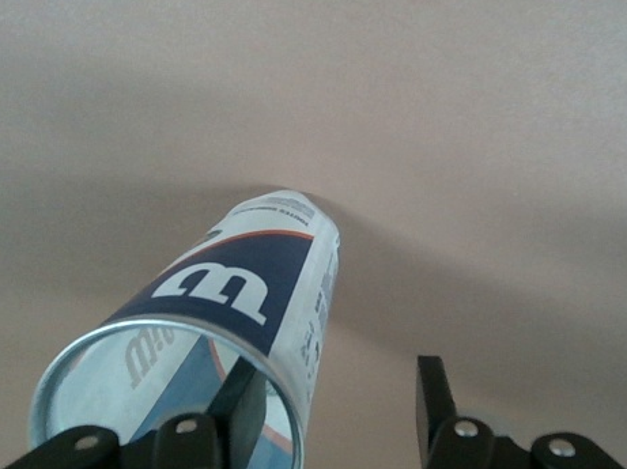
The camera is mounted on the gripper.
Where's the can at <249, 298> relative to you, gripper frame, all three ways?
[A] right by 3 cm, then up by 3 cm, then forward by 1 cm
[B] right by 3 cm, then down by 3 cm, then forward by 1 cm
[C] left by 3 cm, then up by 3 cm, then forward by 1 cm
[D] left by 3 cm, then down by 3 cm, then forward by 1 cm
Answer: C
